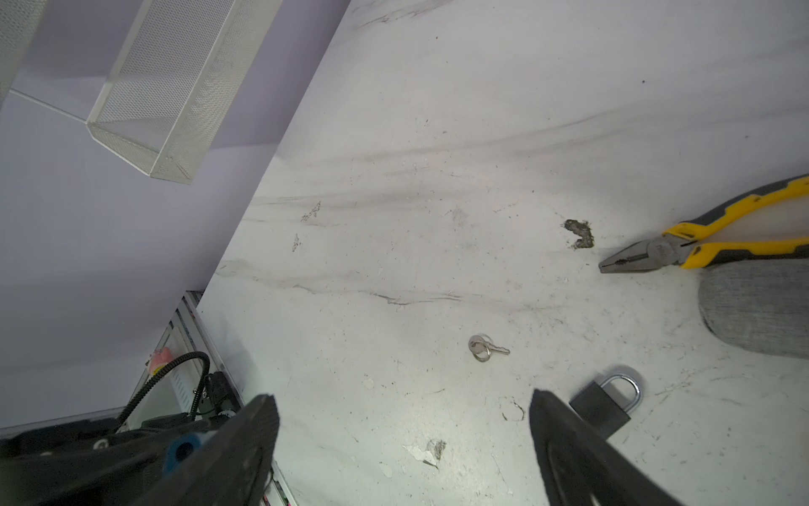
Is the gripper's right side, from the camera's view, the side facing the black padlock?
yes
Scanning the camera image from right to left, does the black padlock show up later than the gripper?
no
